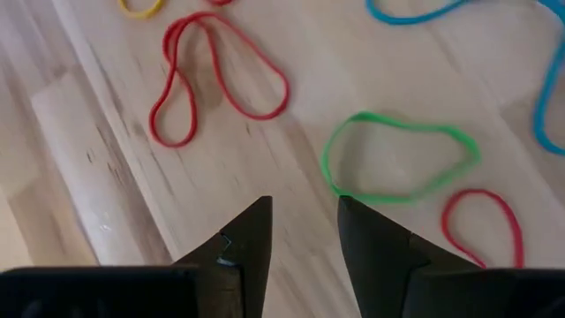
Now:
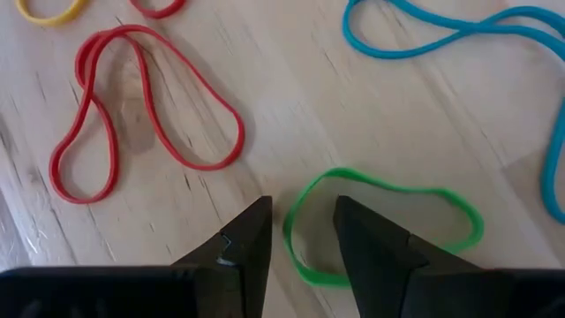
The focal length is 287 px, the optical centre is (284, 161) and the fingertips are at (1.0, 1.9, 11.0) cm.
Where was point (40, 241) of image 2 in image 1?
[145, 175]
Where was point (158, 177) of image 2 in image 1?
[226, 125]
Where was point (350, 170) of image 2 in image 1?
[371, 114]
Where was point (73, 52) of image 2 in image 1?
[161, 36]
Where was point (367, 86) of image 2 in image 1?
[386, 47]
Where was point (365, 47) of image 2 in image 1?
[384, 15]
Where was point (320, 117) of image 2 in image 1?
[348, 75]
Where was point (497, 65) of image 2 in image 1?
[497, 24]
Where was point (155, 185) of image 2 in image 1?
[225, 131]
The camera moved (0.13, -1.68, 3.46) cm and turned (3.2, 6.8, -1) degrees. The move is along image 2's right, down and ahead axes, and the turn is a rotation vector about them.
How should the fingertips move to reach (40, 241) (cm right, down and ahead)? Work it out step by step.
Same point in image 1: (145, 175)
Lens distortion: small
With the camera's turn undone = (145, 175) rotated by (-3.2, -6.8, 1) degrees = (99, 190)
Parallax in x = 99 - 40 = 59 px
Pixels from centre = 99 - 284 = -185 px
Depth = (focal length * move right - pixels from centre * move ahead) / parallax = (287 * 0.13 - (-185) * 3.46) / 59 = (37.31 - (-640.1)) / 59 = 677.41 / 59 = 11.5 cm
Right of the camera = (x - centre x) * depth / focal length = (40 - 284) * 11.5 / 287 = -9.8 cm
Down from the camera = (y - centre y) * depth / focal length = (241 - 161) * 11.5 / 287 = 3.2 cm
From the fingertips = (right, down, depth) - fingertips = (-9.8, 3.2, 11.5) - (1.0, 1.9, 11.0) = (-10.8, 1.3, 0.5) cm
Between the fingers? no
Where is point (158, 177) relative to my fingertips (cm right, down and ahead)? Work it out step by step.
Same point in image 1: (226, 125)
Lens distortion: small
With the camera's turn undone = (226, 125) rotated by (-3.2, -6.8, 1) degrees = (190, 139)
Parallax in y = 139 - 177 = -38 px
Pixels from centre = 139 - 161 = -22 px
Depth = (focal length * move down - pixels from centre * move ahead) / parallax = (287 * (-1.68) - (-22) * 3.46) / (-38) = (-482.16 - (-76.12)) / (-38) = -406.04 / (-38) = 10.7 cm
Right of the camera = (x - centre x) * depth / focal length = (158 - 284) * 10.7 / 287 = -4.7 cm
Down from the camera = (y - centre y) * depth / focal length = (177 - 161) * 10.7 / 287 = 0.6 cm
From the fingertips = (right, down, depth) - fingertips = (-4.7, 0.6, 10.7) - (1.0, 1.9, 11.0) = (-5.7, -1.3, -0.3) cm
Between the fingers? no
